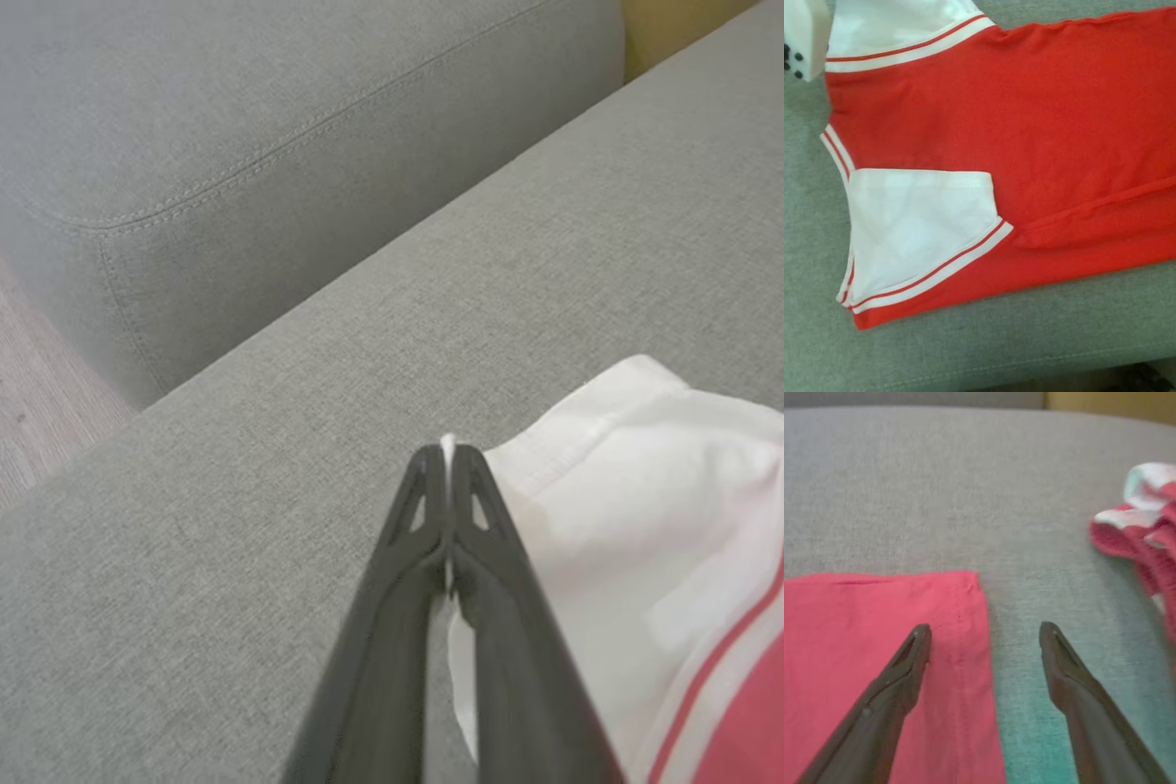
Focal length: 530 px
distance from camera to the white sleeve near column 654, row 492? 5.5 inches.
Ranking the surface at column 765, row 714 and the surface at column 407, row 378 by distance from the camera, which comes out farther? The surface at column 407, row 378.
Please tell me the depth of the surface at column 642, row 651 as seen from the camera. 4.9 inches.
